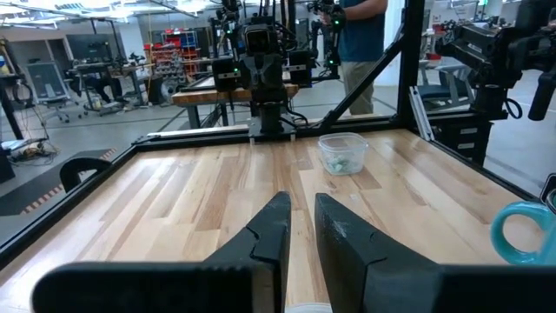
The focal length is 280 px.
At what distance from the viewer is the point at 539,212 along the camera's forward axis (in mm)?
247

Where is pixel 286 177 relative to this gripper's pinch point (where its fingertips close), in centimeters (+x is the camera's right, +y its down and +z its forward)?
(0.1, 1.6, 43.2)

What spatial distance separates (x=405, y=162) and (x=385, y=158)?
40mm

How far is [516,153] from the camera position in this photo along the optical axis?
2.257 m

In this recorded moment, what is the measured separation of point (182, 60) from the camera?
12.722ft

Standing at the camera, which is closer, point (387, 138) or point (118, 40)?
point (387, 138)

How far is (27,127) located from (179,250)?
4607 mm

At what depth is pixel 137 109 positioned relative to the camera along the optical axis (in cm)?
461.9

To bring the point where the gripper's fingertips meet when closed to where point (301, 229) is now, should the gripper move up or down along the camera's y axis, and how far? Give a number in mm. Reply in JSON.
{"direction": "down", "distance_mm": 79}

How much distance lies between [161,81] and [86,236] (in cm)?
414.6

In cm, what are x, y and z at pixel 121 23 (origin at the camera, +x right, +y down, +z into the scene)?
(-231.6, -198.4, 405.5)

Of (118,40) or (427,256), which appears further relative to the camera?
(118,40)

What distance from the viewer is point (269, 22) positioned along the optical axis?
0.581 meters

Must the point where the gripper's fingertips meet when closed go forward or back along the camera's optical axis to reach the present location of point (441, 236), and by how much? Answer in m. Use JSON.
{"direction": "forward", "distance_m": 0.242}

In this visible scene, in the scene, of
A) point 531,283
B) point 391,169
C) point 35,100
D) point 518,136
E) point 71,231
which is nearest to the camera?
point 531,283

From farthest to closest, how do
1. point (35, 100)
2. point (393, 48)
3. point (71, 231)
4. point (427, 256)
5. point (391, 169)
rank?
point (35, 100)
point (393, 48)
point (391, 169)
point (71, 231)
point (427, 256)

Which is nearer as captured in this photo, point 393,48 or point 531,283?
point 531,283

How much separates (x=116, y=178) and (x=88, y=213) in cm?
13.7

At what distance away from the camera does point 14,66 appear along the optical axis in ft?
11.354

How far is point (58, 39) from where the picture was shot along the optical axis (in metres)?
3.981

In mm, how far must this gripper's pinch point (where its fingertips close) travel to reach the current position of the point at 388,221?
322

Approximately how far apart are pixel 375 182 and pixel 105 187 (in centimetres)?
52.8

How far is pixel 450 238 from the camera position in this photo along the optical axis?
0.347 metres

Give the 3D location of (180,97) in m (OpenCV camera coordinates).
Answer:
(-0.385, -0.237, 1.080)

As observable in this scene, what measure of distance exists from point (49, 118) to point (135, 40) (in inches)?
70.68

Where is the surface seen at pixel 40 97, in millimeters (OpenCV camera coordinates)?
(-3331, -854, 3863)

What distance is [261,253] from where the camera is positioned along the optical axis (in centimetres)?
6.2
